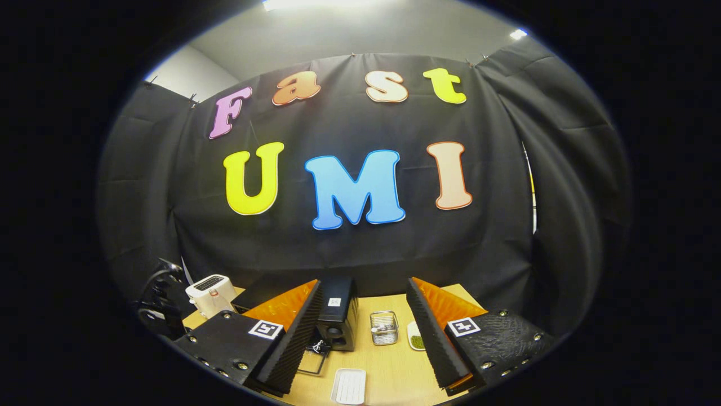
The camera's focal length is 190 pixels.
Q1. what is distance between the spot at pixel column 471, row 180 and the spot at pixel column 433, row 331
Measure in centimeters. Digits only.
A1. 71.8

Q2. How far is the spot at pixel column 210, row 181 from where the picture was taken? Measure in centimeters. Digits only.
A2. 62.5

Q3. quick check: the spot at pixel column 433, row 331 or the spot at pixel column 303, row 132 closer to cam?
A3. spot at pixel column 433, row 331

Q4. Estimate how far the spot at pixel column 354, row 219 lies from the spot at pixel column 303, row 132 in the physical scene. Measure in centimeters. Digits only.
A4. 43.6

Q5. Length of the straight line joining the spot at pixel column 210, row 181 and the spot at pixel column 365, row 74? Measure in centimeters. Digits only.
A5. 92.8

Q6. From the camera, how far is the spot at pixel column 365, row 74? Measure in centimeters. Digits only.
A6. 64.3

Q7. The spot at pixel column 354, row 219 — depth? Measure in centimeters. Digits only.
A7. 64.2

